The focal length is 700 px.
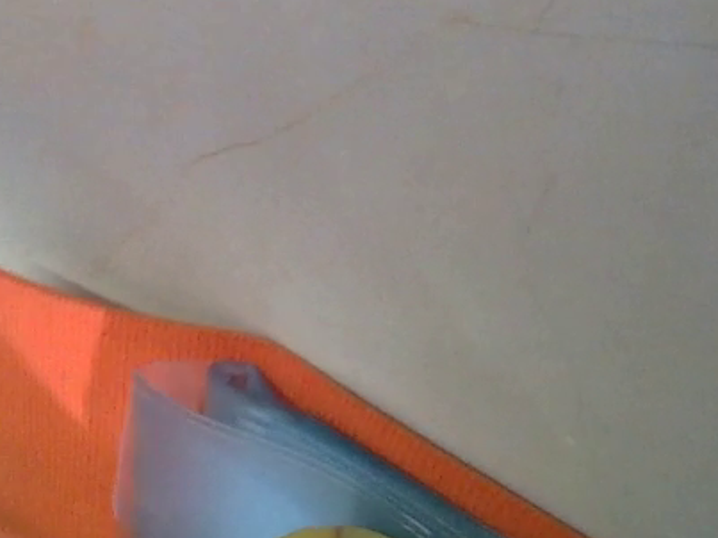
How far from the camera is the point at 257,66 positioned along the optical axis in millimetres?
100

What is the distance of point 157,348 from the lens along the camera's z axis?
11.6cm

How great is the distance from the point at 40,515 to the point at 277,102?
10.6cm

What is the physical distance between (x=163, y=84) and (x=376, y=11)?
0.045 m

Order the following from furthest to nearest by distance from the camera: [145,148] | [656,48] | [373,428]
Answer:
1. [145,148]
2. [373,428]
3. [656,48]

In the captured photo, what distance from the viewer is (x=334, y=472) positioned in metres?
0.095

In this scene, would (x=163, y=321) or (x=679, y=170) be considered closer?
(x=679, y=170)

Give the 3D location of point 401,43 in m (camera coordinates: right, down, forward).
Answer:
(0.005, -0.026, 0.084)

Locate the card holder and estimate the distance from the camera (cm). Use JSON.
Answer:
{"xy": [9, 419], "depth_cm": 13.9}

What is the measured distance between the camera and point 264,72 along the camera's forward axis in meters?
0.099

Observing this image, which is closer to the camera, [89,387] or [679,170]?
[679,170]

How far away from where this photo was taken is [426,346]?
0.090m

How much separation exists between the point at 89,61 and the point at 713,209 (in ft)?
0.351

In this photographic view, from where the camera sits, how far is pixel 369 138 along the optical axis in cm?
8.9

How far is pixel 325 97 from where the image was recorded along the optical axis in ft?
0.304

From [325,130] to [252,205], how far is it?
19 millimetres

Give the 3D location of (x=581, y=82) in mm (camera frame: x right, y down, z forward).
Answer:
(22, -18, 71)

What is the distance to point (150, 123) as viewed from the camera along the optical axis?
119 millimetres
